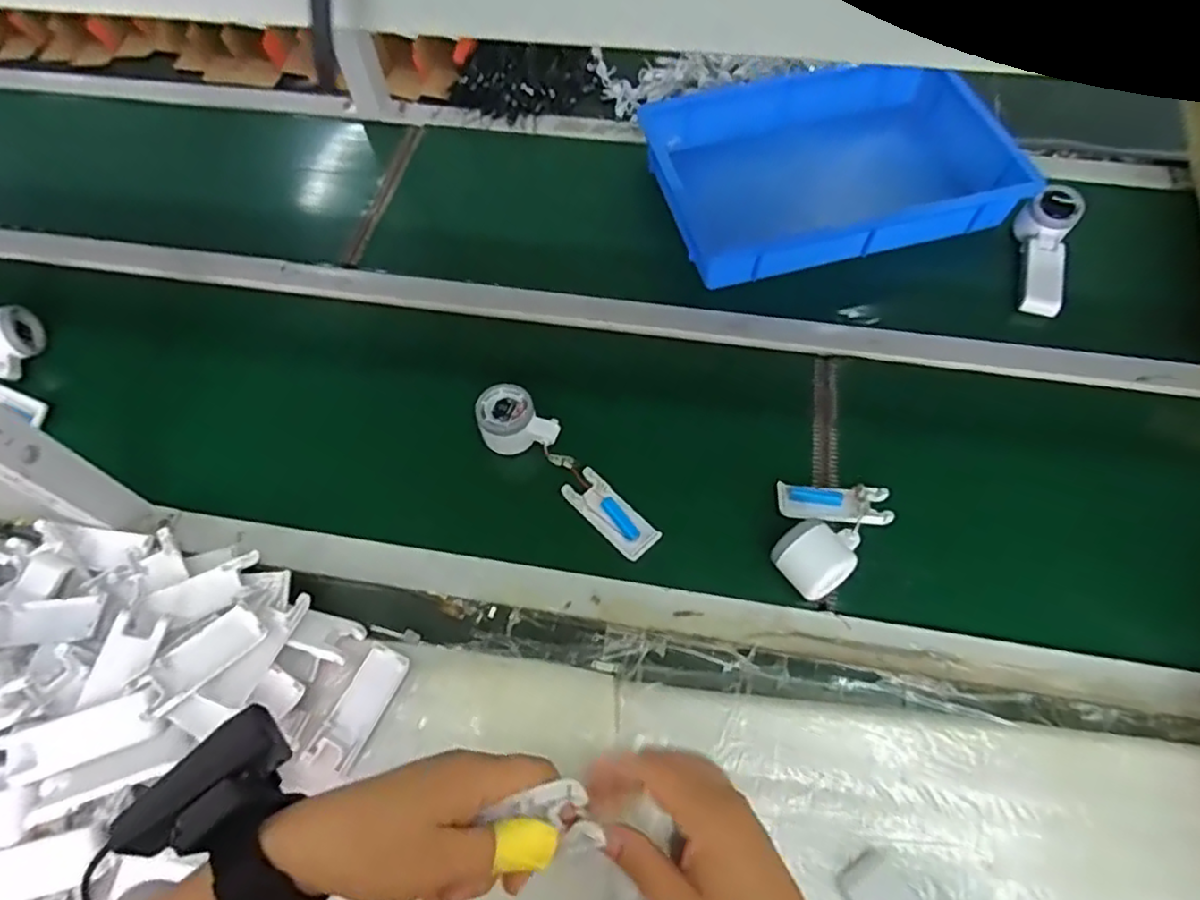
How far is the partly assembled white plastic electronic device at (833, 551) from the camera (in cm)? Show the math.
Edge pixels: (779, 512), (893, 512)
True span ≈ 10.6 cm
Apparent span = 893 − 779 = 114 px
Focal length ≈ 660 px
Distance from the camera = focal length × true span / apparent span = 660 × 10.6 / 114 = 61.4 cm
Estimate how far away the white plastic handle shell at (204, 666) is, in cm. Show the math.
Edge pixels: (153, 713), (264, 629)
True span ≈ 11.5 cm
Apparent span = √((264 − 153)² + (713 − 629)²) = 139 px
Distance from the camera = focal length × true span / apparent span = 660 × 11.5 / 139 = 54.6 cm
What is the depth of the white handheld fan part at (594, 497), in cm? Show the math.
Edge pixels: (480, 393), (645, 552)
True span ≈ 22.8 cm
Apparent span = √((645 − 480)² + (552 − 393)²) = 229 px
Distance from the camera = focal length × true span / apparent span = 660 × 22.8 / 229 = 65.7 cm
